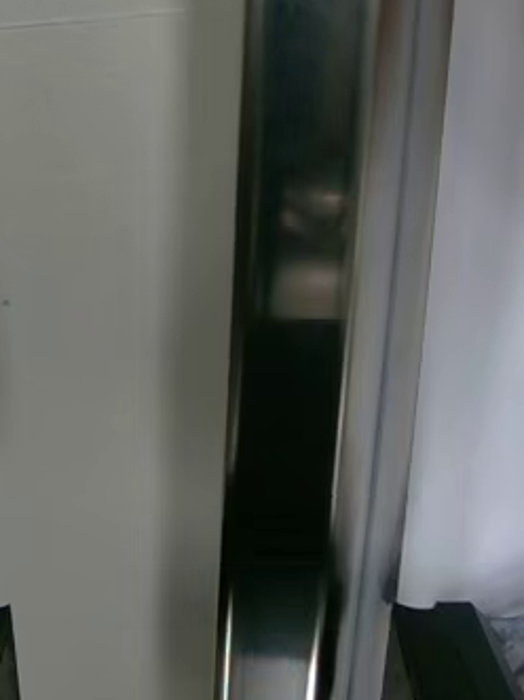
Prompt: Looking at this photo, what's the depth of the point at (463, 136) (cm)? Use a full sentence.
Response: The range from the camera to the point at (463, 136) is 10.0 cm.

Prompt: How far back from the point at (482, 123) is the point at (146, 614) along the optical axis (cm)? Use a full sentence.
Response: Subtracting the depth of the point at (482, 123) from that of the point at (146, 614) gives 3.3 cm.

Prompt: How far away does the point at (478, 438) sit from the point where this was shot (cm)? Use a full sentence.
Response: From the look of it, the point at (478, 438) is 11.6 cm from the camera.

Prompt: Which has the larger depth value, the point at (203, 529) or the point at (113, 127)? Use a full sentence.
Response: Of the point at (203, 529) and the point at (113, 127), the camera is farther from the point at (203, 529).

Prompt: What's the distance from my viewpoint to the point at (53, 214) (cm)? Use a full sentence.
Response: The photo places the point at (53, 214) at a depth of 10.6 cm.

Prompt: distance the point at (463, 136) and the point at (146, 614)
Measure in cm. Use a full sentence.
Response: The point at (463, 136) and the point at (146, 614) sit about 8.4 cm from each other.

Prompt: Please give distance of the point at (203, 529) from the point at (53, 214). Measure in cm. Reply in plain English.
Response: Straight-line distance, the point at (203, 529) to the point at (53, 214): 5.1 cm.

